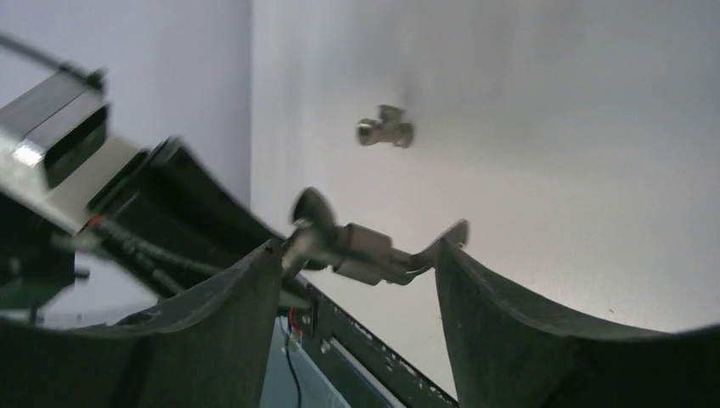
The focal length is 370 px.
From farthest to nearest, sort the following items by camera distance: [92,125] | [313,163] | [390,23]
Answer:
[313,163] → [390,23] → [92,125]

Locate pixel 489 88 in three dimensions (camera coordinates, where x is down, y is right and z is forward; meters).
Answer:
(-0.091, 0.099, 0.287)

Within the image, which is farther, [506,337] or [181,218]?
[181,218]

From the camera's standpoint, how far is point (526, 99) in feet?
0.857

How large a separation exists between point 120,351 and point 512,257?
274mm

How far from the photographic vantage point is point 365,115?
16.90 inches

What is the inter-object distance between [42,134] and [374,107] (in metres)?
0.311

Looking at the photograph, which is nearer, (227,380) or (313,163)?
(227,380)

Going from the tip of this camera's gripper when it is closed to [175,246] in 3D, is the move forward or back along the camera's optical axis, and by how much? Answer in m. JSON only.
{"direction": "forward", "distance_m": 0.053}

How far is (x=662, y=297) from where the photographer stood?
202 millimetres

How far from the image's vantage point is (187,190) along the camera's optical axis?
21.5 cm

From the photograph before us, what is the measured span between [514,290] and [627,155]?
172mm

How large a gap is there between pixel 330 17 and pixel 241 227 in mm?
362

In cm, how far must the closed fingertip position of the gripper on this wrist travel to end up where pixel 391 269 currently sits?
4.9

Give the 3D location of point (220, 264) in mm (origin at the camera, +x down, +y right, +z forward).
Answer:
(36, -84, 215)

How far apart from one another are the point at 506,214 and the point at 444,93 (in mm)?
121

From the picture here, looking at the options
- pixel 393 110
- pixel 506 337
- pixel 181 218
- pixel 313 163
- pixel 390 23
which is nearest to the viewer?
pixel 506 337

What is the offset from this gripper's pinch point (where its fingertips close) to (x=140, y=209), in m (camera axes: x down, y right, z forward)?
(-0.014, -0.119, 0.048)

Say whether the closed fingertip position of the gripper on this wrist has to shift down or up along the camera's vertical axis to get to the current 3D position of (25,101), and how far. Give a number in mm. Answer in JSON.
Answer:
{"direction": "up", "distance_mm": 60}

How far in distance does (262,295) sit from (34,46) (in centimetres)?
78.5

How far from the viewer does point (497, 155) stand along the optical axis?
0.285m

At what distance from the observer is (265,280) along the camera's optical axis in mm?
120

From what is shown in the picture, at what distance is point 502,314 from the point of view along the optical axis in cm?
8.0

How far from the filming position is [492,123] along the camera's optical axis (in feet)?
0.941

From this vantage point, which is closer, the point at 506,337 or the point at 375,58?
the point at 506,337

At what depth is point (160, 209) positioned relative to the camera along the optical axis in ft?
0.681

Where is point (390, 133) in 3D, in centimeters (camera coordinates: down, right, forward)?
(-6.8, 2.7, 35.2)
